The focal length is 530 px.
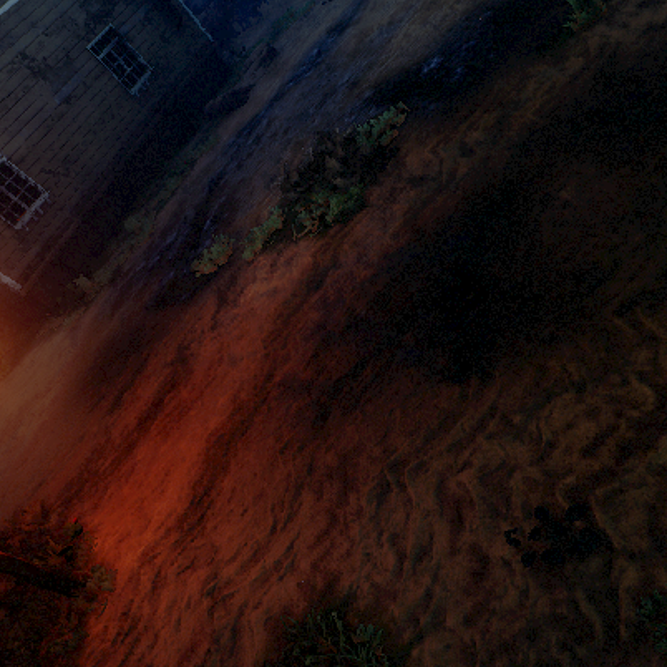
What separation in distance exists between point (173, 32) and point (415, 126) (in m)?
15.3

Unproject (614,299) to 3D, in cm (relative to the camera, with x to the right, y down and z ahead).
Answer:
(201, -23, 365)

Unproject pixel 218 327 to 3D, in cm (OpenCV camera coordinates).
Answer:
(-160, -3, 781)

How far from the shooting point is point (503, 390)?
150 inches

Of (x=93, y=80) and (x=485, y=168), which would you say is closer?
(x=485, y=168)

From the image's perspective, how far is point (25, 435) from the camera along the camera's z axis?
34.1 feet

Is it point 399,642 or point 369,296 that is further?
point 369,296

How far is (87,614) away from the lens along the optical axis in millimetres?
5426

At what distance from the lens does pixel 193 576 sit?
15.5 ft

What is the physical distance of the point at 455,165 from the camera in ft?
20.7

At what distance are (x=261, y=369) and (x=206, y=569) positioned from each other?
7.76ft

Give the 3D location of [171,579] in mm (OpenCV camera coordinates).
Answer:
(-1500, 2325, 4894)

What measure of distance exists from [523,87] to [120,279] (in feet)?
32.4

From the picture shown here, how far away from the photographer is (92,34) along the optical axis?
56.8 feet

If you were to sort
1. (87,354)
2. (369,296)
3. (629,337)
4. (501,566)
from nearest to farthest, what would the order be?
(501,566) < (629,337) < (369,296) < (87,354)

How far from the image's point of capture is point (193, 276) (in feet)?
32.5

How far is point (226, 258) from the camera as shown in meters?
9.34

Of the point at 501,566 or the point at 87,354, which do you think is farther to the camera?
the point at 87,354

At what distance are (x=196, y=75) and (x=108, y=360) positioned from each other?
13.7 metres

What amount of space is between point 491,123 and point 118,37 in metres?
15.5

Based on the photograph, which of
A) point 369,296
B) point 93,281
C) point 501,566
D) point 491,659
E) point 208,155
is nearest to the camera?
point 491,659

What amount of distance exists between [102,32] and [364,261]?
15.4 m

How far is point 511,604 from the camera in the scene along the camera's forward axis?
2.77 m
